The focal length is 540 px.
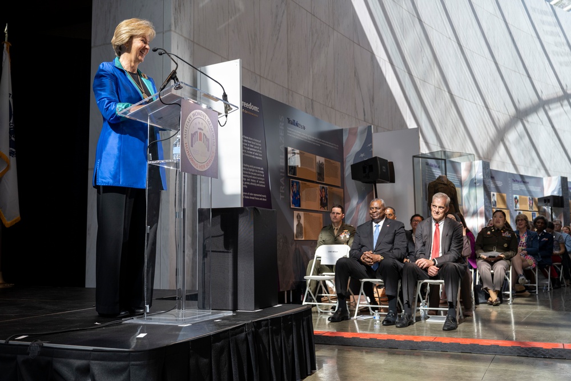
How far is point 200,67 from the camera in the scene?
5926 millimetres

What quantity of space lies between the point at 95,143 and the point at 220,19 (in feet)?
7.01

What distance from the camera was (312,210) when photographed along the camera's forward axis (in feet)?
24.6

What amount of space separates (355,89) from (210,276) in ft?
25.9

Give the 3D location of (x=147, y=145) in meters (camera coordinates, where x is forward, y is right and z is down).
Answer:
(2.64, -0.67, -0.22)

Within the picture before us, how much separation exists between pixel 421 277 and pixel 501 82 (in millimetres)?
13127

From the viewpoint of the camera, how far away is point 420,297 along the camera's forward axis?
5.39m

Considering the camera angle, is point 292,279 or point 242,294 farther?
point 292,279

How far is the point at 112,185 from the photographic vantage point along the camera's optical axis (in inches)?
104

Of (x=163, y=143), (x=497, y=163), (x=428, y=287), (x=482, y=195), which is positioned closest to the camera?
(x=163, y=143)

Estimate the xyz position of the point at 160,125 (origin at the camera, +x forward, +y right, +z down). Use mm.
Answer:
(2539, -588, -303)

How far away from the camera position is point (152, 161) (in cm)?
249

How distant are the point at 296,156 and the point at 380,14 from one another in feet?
17.5

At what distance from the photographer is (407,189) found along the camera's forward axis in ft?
27.0

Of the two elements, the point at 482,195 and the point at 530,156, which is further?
the point at 530,156

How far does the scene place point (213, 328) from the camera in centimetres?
235

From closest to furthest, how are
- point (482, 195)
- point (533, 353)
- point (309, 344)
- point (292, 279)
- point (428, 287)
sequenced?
point (309, 344), point (533, 353), point (428, 287), point (292, 279), point (482, 195)

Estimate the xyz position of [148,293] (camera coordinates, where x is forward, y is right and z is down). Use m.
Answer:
(2.49, -0.63, 0.48)

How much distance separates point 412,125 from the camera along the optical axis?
40.8ft

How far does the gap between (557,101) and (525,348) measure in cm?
1739

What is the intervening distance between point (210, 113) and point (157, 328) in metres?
1.06

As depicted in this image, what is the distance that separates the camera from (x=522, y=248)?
891 centimetres

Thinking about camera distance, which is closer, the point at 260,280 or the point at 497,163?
the point at 260,280
